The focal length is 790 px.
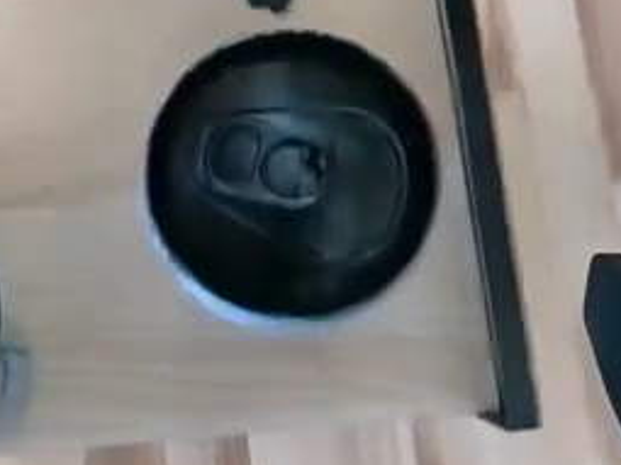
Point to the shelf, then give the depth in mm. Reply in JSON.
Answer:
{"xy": [45, 37], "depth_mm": 299}

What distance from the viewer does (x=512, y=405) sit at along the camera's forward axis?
265 millimetres

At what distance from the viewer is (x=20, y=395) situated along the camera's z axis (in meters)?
0.282

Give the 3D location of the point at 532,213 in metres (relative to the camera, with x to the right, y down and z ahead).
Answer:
(0.122, -0.012, 0.459)

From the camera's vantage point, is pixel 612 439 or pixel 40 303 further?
pixel 612 439

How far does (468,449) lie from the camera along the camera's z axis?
441 millimetres

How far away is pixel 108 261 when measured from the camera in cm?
29.1

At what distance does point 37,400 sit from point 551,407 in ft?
0.923

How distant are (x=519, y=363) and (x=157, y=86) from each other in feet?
0.537

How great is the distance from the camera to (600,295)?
109 millimetres

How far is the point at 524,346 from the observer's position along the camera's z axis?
26.7 centimetres

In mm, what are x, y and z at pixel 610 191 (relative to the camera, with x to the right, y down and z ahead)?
(166, -24, 464)

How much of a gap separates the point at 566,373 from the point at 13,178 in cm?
31.1

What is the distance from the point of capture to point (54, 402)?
0.929ft

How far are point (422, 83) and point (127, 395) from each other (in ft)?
0.532

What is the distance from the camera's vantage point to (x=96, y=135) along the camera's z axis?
0.296 meters

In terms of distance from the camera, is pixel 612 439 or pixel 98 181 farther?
pixel 612 439
